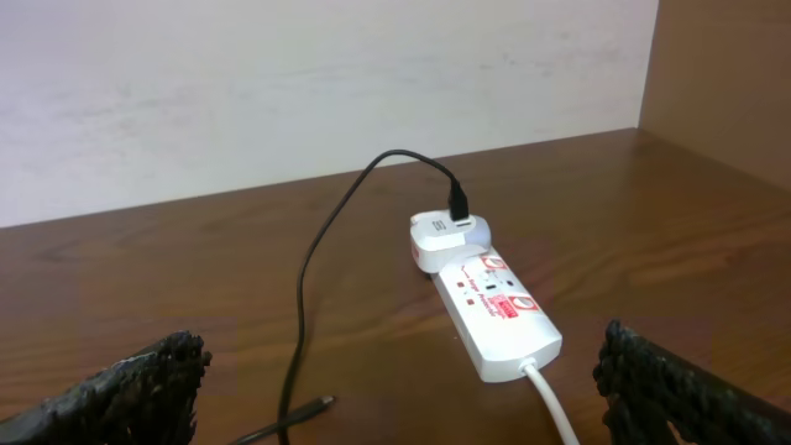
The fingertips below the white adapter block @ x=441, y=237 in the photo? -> Yes.
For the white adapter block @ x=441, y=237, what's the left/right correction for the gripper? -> Probably 4.2 cm to the right.
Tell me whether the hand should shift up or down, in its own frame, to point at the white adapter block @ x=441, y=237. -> It's down.
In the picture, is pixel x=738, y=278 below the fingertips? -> No.
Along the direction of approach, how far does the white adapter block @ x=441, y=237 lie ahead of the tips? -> About 24.0 cm.
